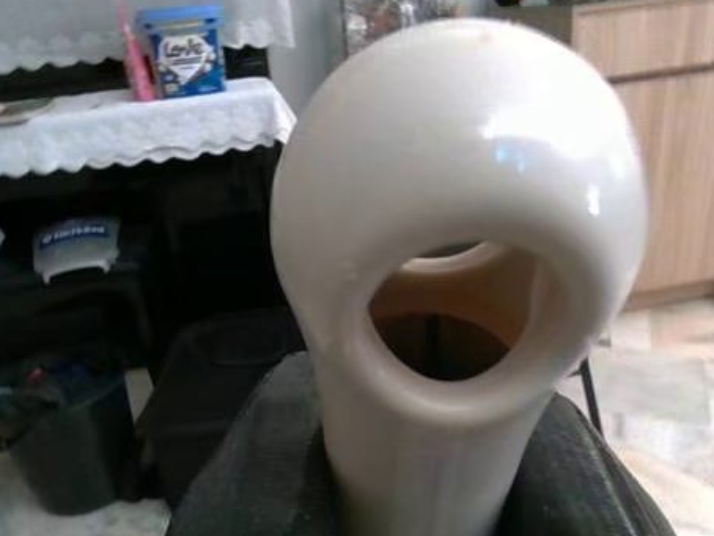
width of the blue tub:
0.14 meters
